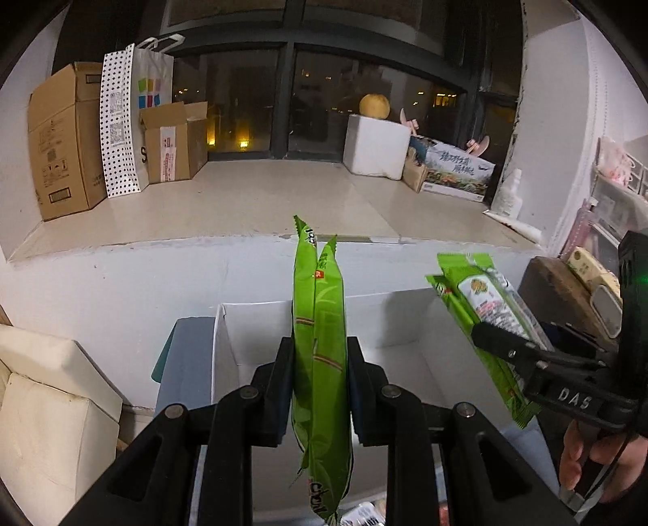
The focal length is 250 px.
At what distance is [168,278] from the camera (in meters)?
0.348

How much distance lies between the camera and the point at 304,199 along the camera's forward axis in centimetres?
47.9

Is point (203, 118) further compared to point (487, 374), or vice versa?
point (203, 118)

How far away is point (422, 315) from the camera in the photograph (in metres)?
0.333

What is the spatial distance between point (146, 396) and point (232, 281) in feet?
1.943

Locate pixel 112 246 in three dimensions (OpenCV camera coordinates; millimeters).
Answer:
(-332, -54, 296)

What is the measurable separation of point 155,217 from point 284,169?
390mm

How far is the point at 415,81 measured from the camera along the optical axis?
0.641 meters

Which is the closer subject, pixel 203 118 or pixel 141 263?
pixel 141 263

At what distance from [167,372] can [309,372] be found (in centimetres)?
30.1

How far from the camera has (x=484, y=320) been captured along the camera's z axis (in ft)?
0.484

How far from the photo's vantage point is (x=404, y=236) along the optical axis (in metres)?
0.402

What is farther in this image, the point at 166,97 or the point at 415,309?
the point at 166,97

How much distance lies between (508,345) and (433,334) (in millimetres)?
220

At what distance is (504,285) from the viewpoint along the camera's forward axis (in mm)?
172

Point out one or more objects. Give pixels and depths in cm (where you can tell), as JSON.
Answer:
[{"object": "window ledge", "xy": [263, 202]}, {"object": "dotted paper bag", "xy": [121, 121]}, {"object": "white foam box", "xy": [376, 146], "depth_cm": 62.4}, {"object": "white divided box", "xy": [259, 323], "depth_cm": 27.2}, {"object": "printed carton", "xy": [457, 170], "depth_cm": 62.9}]

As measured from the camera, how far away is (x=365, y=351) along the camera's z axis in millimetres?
346

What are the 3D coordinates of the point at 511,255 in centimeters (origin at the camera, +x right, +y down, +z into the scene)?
(46.9, -5.9, 47.4)
